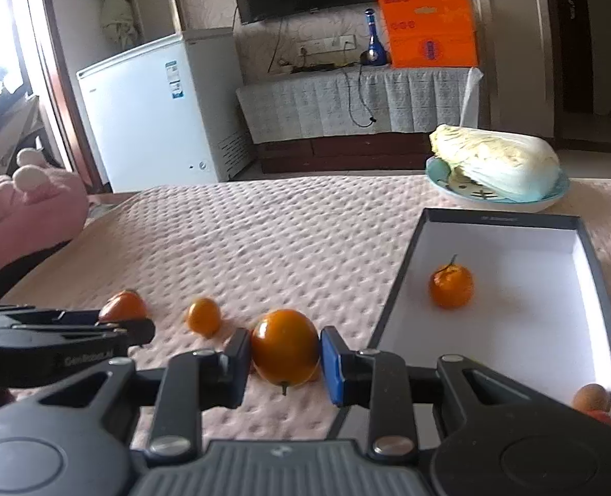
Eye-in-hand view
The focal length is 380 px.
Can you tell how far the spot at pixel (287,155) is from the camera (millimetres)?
Around 2028 millimetres.

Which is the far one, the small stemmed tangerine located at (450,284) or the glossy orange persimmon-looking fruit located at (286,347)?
That's the small stemmed tangerine.

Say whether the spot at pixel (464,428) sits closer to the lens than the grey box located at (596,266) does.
Yep.

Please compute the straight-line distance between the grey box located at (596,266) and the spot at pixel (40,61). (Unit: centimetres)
They're about 271.9 centimetres apart.

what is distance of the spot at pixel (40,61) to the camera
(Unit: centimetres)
That's 177.1 centimetres.

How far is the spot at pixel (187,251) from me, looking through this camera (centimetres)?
Roughly 48.8 centimetres.

